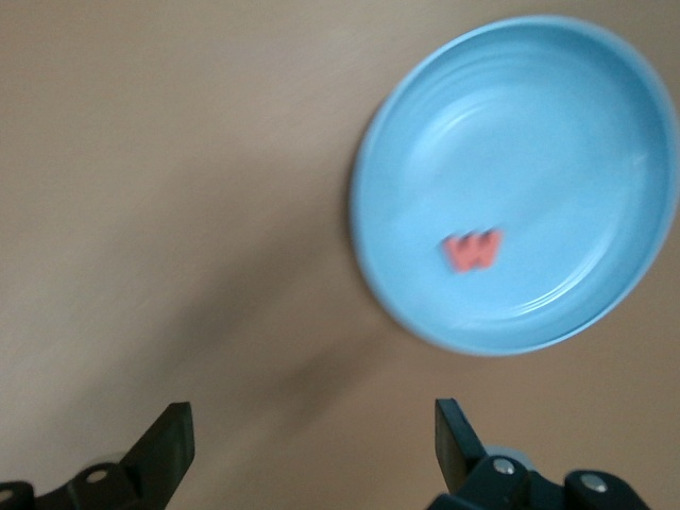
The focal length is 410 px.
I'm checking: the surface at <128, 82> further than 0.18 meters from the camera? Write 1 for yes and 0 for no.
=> 1
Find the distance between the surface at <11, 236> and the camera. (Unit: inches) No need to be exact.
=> 9 inches.
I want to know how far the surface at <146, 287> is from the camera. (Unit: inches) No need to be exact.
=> 10 inches.
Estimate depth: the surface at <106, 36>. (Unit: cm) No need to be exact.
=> 22 centimeters.
